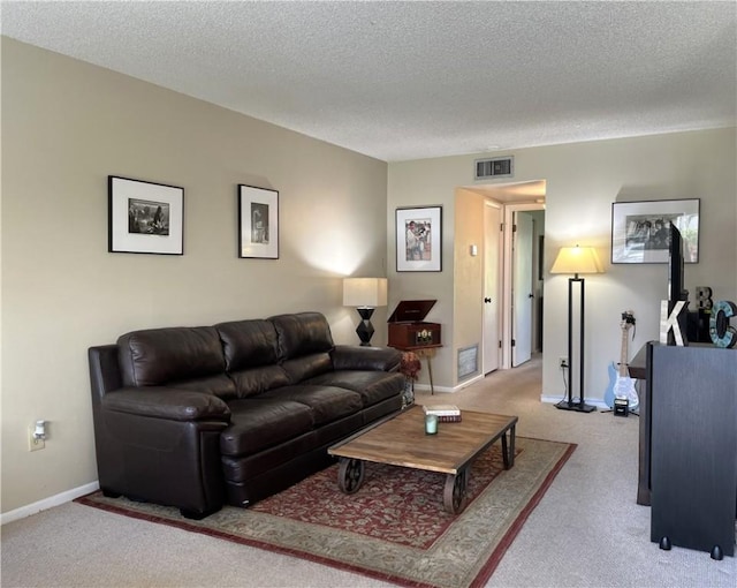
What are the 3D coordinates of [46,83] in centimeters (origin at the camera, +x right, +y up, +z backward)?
(-172, 112, -318)

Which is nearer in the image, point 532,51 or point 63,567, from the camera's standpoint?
point 63,567

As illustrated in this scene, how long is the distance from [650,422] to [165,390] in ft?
8.16

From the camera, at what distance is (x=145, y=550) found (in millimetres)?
2674

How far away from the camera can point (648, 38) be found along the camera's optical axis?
305 centimetres

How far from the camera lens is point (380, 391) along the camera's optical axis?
14.1ft

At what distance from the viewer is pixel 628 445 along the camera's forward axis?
4246 millimetres

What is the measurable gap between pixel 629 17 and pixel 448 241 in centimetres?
350

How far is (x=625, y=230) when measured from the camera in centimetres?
529

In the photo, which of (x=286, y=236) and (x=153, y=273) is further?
(x=286, y=236)

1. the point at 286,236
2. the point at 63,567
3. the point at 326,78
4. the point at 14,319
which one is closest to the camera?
the point at 63,567

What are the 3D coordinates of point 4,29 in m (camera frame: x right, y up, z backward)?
(-1.79, 1.29, -2.92)

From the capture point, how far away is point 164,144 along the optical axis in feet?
12.6

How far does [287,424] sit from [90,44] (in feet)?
7.48

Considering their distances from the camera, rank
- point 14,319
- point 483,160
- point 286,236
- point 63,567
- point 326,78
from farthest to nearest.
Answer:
point 483,160
point 286,236
point 326,78
point 14,319
point 63,567

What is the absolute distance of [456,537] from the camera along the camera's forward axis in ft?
9.09

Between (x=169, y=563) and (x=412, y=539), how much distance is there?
1080 millimetres

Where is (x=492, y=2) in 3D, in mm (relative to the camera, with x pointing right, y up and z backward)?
(550, 1293, -2646)

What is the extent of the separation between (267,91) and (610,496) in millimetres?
3229

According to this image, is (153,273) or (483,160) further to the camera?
(483,160)

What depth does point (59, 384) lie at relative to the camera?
10.7 feet

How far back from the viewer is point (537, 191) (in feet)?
21.5

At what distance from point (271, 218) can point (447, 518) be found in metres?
2.73
